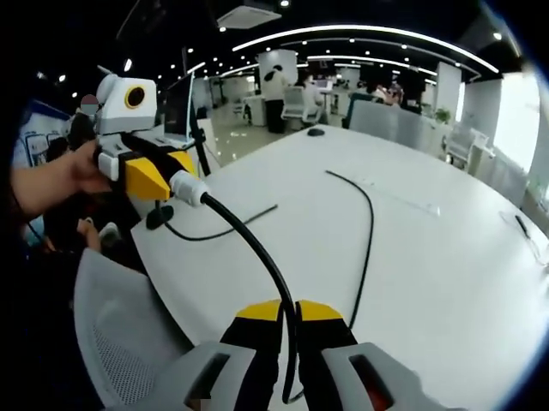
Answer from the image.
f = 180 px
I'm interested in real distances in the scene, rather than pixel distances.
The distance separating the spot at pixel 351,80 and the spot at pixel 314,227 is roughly 606.5 centimeters.
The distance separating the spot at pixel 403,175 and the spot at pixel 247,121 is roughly 441.3 centimeters.
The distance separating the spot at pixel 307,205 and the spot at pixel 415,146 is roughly 86.3 centimeters.
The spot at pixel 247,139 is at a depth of 330.6 centimeters.
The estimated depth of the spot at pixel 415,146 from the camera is 79.5 centimeters.
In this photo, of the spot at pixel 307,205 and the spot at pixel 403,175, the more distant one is the spot at pixel 403,175.
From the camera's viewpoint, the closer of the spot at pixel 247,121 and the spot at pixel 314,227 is the spot at pixel 314,227.
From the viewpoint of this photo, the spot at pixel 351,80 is 428.2 centimeters away.
